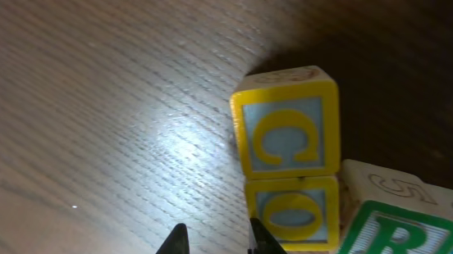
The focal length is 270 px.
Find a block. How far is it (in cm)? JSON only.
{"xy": [285, 107], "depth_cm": 7.6}
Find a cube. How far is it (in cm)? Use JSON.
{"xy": [400, 240], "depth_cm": 8.5}
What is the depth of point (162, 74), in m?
0.113
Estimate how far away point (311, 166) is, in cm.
8.2
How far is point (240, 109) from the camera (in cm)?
8.0
